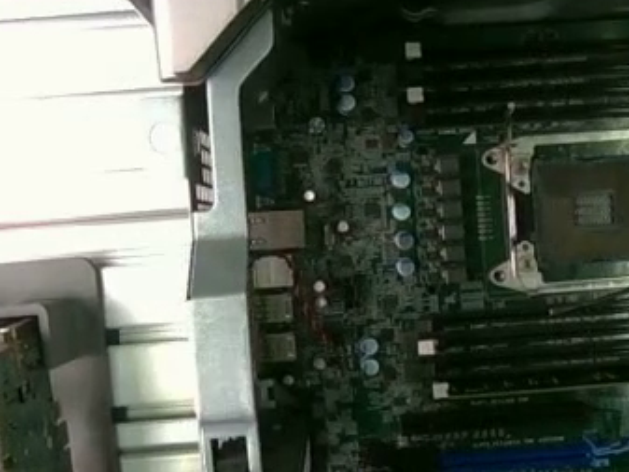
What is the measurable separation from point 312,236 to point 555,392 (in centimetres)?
13.9

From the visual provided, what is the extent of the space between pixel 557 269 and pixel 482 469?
103 millimetres

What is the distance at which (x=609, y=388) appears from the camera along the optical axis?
347 mm

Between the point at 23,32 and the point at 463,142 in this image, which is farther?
the point at 23,32

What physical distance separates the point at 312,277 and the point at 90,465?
0.15m

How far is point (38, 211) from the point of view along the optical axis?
378 millimetres

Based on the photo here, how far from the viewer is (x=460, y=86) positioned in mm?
345

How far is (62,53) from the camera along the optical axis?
1.233 ft

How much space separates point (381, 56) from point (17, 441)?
0.23 meters

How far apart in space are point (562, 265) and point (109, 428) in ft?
0.78

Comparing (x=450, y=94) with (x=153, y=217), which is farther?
(x=153, y=217)

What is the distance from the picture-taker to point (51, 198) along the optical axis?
0.38m

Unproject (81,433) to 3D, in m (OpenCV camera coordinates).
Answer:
(-0.117, 0.100, 0.374)

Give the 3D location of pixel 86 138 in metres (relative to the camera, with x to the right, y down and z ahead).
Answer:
(-0.114, -0.048, 0.376)

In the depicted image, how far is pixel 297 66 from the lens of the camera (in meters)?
0.35

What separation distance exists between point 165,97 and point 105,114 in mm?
31

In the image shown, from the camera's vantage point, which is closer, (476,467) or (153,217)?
(476,467)

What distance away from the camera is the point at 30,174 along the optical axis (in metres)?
0.38

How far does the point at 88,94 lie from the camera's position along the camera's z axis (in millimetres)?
375

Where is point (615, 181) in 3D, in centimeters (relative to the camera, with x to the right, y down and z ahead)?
(14.4, -2.6, 34.4)

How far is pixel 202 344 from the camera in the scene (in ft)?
0.67
